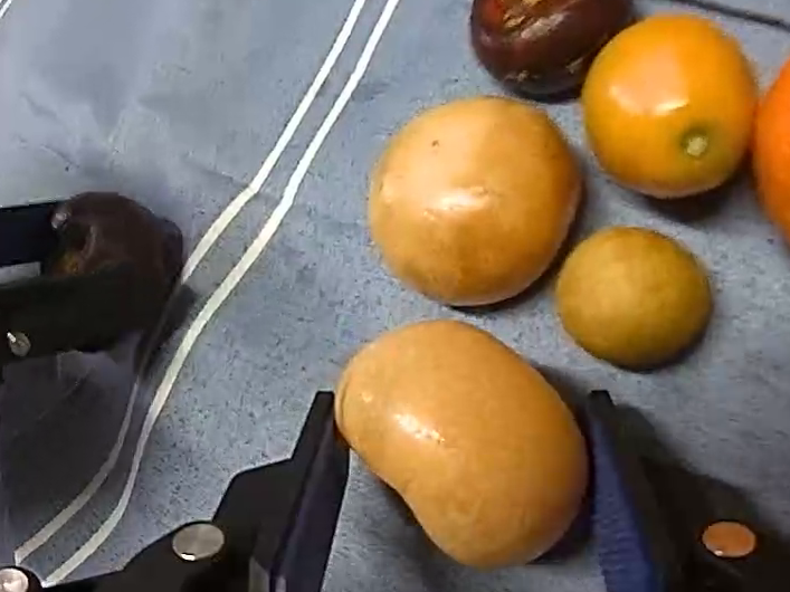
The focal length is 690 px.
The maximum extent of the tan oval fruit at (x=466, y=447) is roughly 1.7 inches.
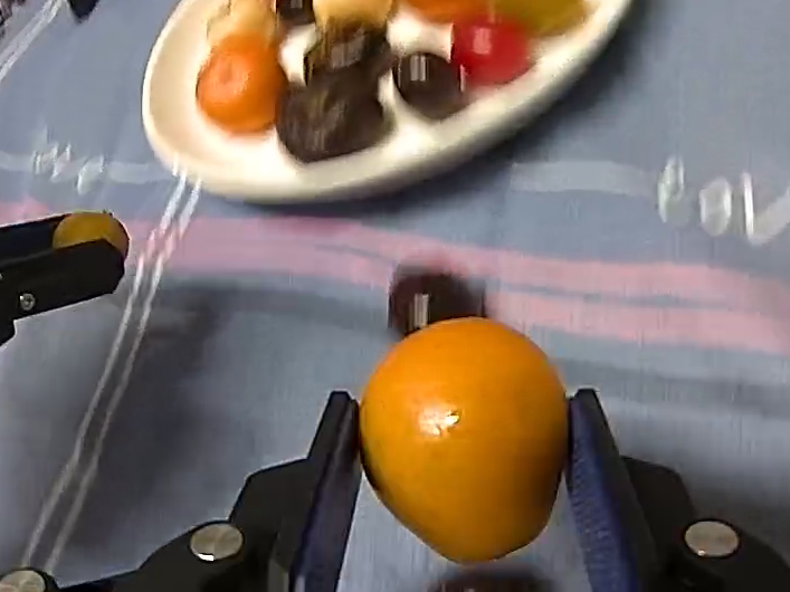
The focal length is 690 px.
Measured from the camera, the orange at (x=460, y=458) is 4.1 inches away.
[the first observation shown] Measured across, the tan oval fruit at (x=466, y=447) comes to 1.2 inches.
